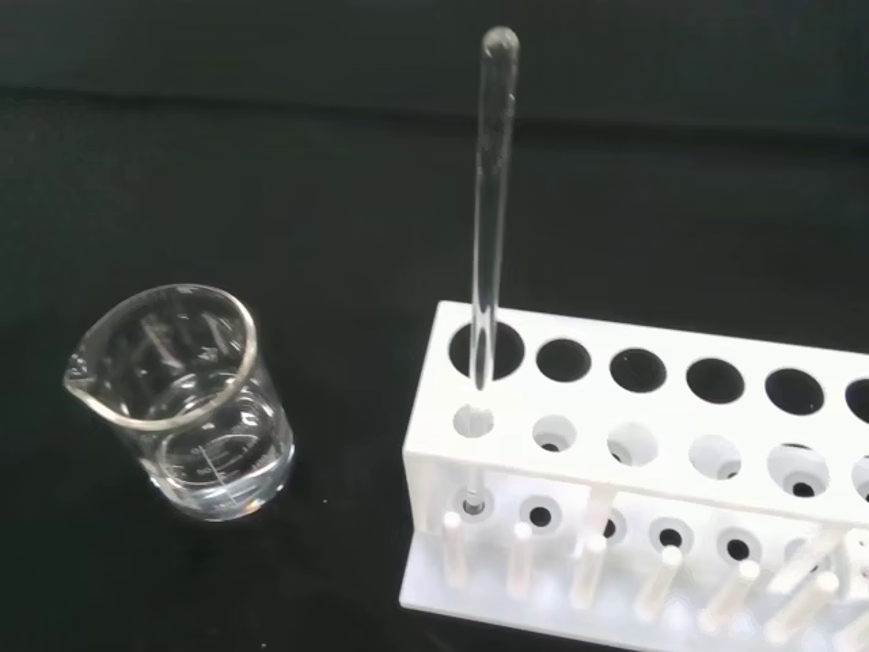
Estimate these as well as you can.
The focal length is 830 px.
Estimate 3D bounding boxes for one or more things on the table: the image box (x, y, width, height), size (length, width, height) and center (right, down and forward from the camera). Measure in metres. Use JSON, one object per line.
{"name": "clear glass beaker", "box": [64, 285, 231, 235], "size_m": [0.068, 0.066, 0.097], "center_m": [-0.102, 0.037, 0.361]}

